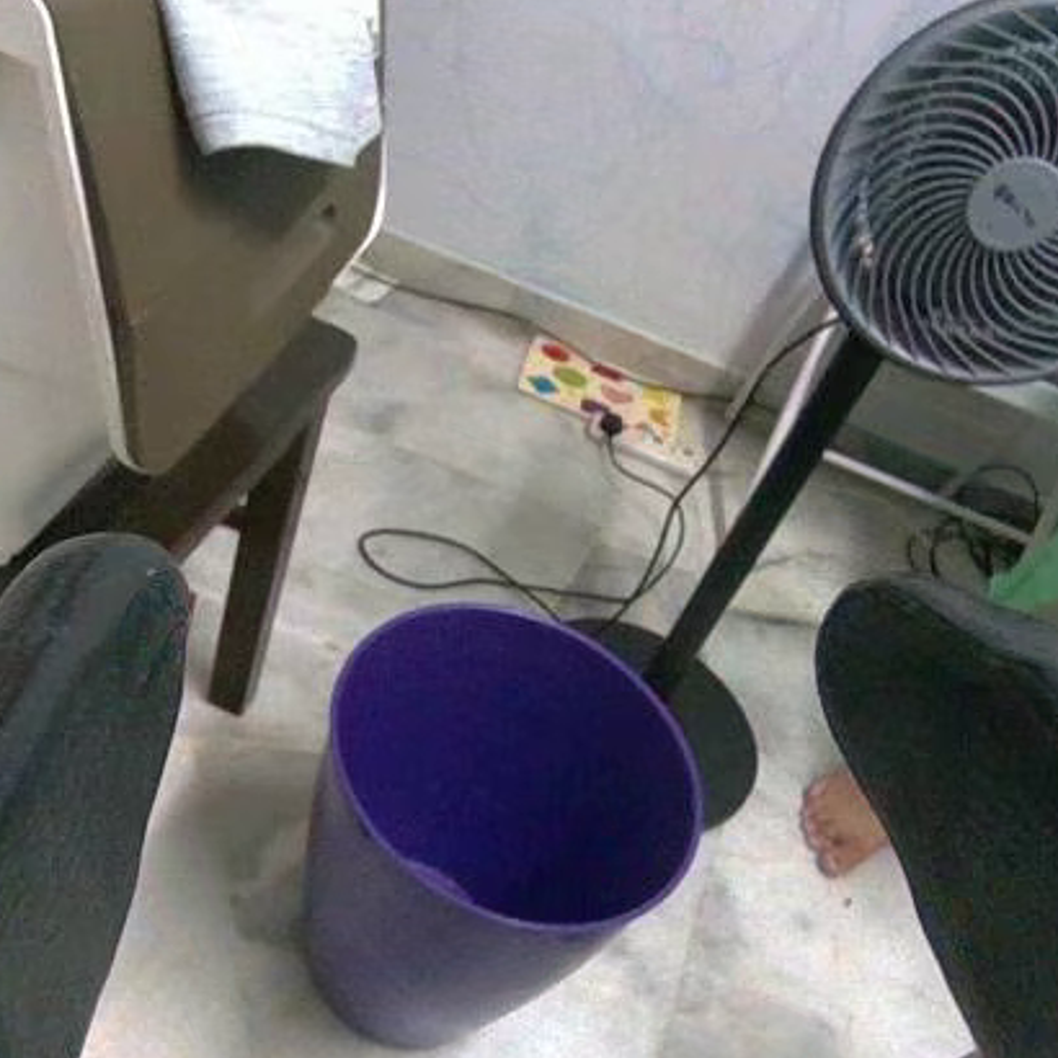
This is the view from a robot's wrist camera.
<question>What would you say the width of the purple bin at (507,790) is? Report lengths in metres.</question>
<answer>roughly 0.264 metres</answer>
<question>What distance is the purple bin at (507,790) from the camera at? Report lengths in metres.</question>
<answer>roughly 0.934 metres</answer>
